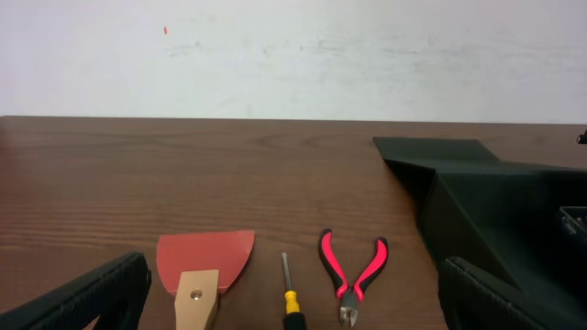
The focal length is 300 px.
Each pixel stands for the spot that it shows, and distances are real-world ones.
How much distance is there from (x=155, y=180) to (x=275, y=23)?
37.2cm

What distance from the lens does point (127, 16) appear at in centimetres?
56.6

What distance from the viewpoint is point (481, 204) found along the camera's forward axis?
1.111ft

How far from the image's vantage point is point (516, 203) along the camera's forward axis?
339 millimetres

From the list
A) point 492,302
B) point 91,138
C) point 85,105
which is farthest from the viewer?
point 85,105

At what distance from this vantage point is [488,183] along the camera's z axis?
324mm

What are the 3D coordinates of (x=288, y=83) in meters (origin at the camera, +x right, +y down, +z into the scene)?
(-0.016, -0.173, 0.630)

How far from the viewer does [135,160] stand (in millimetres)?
475

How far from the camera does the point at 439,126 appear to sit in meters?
0.618

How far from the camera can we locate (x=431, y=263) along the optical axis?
1.029 feet

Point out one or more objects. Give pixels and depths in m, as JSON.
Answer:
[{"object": "black-and-yellow screwdriver", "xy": [289, 295], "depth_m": 0.265}, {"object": "wooden handle", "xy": [195, 308], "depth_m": 0.243}]

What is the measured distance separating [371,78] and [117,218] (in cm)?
52.3

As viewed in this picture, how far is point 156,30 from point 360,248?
556 millimetres

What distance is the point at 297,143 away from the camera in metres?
0.538

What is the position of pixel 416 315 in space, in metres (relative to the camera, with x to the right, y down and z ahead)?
(0.107, 0.133, 0.261)

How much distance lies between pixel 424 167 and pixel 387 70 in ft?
1.123

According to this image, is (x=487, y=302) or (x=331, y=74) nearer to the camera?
(x=487, y=302)
